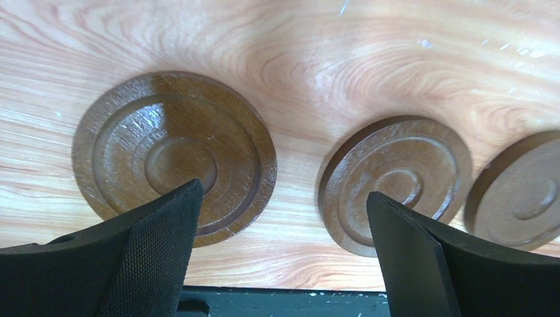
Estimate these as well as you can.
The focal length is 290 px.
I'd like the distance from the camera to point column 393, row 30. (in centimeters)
15.6
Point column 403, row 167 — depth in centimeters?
18.8
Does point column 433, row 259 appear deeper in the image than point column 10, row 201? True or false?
false
